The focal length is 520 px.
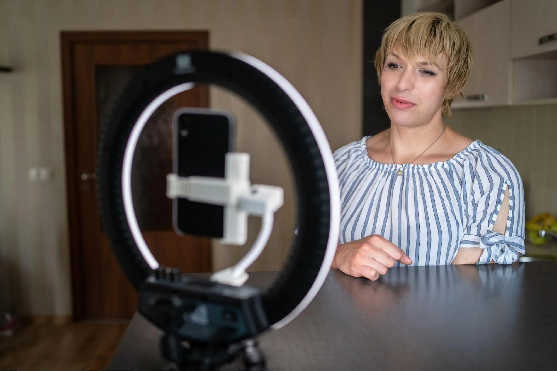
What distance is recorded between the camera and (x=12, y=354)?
10.5 ft

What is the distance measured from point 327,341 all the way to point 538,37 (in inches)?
71.9

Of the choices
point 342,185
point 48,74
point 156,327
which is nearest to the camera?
point 156,327

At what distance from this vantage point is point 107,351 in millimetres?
3287

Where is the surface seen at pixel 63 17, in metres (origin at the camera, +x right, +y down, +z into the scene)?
(-1.48, -1.15, 3.54)

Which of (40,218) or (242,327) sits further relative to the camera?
(40,218)

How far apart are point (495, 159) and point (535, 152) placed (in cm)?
142

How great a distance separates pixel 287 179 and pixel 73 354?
1.86 meters

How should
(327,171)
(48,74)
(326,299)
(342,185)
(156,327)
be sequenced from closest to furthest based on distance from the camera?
(327,171) → (156,327) → (326,299) → (342,185) → (48,74)

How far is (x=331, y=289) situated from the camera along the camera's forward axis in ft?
2.82

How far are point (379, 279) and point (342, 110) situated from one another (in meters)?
2.97

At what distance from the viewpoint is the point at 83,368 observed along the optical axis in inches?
120

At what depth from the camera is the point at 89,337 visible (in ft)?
11.5

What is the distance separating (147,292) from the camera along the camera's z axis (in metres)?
0.58

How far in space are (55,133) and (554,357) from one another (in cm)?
360

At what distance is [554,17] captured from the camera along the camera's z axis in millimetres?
1881

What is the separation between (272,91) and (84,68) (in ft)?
11.4

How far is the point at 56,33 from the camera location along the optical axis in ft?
11.7

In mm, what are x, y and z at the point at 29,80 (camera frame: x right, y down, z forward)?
(-1721, -731, 3574)

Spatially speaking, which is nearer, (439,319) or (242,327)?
(242,327)

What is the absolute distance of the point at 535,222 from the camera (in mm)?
2363

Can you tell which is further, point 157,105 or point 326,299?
point 326,299

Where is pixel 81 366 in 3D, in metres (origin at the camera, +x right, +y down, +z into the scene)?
(-1.17, 1.08, 3.07)
